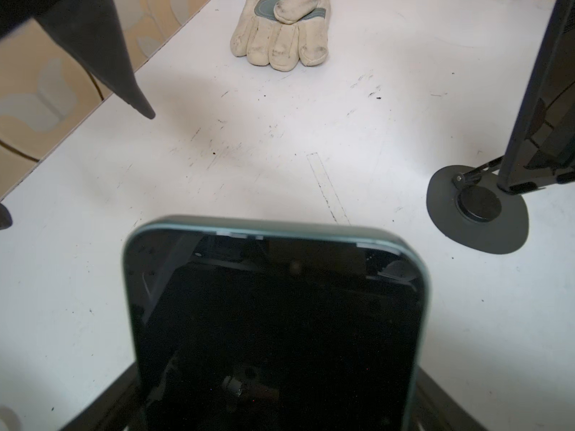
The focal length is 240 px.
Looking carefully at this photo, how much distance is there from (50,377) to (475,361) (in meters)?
0.315

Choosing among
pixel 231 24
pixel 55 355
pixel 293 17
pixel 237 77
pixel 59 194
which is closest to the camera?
pixel 55 355

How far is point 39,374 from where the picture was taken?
175 millimetres

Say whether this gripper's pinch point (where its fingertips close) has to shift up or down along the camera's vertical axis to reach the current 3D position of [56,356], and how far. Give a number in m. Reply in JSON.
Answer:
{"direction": "down", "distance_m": 0.055}

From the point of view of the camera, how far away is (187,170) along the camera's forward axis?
10.29 inches

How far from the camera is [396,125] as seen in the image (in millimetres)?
287

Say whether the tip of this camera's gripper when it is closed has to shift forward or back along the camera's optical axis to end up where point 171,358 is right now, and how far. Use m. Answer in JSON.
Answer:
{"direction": "back", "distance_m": 0.031}

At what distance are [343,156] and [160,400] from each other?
247 millimetres

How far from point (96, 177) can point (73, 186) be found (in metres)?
0.026

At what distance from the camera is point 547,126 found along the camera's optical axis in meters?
0.155

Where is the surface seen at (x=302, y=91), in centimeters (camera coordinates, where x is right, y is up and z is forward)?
(1.9, 15.2, 31.7)

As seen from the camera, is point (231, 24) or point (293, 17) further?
point (231, 24)

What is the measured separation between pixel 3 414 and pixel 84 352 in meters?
0.060

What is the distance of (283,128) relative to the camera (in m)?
0.288

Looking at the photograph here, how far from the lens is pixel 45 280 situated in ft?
0.680

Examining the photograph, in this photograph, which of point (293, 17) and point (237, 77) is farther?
point (293, 17)

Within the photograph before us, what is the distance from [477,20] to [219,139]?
0.428 metres

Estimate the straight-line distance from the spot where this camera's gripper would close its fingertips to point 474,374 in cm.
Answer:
16.8

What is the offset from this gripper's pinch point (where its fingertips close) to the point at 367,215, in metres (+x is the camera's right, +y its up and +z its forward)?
(0.081, 0.049, 0.139)

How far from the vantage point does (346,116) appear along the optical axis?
0.295 metres

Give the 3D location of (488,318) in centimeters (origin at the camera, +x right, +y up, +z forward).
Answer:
(15.2, -7.3, 19.5)

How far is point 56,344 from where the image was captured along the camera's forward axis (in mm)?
184

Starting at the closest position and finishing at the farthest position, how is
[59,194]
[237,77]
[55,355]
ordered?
1. [55,355]
2. [59,194]
3. [237,77]

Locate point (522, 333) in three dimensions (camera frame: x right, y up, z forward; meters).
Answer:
(0.171, -0.081, 0.191)

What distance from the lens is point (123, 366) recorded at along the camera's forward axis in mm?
178

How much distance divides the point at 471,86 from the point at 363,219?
0.773 ft

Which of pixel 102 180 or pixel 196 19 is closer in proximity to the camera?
pixel 102 180
